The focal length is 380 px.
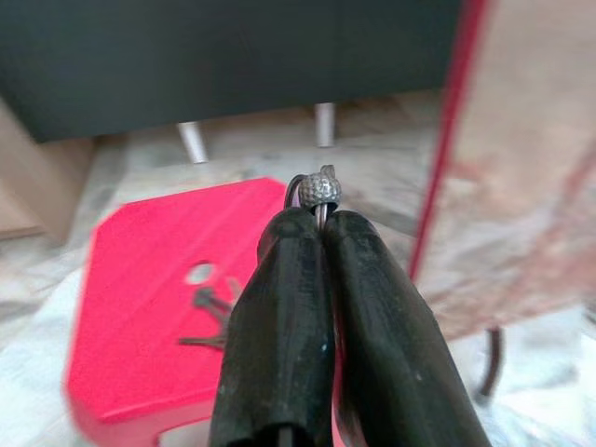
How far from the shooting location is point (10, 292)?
94.0 cm

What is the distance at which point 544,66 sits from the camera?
0.206 metres

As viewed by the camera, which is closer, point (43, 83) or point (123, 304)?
point (123, 304)

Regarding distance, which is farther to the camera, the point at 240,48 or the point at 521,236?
the point at 240,48

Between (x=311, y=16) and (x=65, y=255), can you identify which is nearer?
(x=311, y=16)

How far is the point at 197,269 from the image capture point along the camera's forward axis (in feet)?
1.311

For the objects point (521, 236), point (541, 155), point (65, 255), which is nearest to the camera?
point (541, 155)

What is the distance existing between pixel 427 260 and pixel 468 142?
0.132m

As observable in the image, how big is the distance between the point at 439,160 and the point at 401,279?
20.8cm

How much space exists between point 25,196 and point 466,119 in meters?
1.009

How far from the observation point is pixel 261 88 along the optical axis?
920 millimetres

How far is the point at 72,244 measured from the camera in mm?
1022

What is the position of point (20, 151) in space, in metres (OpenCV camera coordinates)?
(-0.666, -0.168, 0.898)

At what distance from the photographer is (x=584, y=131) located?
0.841 feet

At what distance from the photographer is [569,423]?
695 mm

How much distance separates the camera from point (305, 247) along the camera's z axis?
7.0cm

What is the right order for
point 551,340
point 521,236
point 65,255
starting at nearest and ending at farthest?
point 521,236 → point 551,340 → point 65,255

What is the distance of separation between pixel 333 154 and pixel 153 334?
0.910 metres

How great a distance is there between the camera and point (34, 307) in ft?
2.976

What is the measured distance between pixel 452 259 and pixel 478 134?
145mm

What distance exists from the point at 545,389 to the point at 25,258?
126.7 centimetres

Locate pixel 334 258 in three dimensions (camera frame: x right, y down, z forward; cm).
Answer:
(0.7, 0.7, 7.4)

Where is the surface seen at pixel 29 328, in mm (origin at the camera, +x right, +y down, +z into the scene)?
(-626, 251, 875)
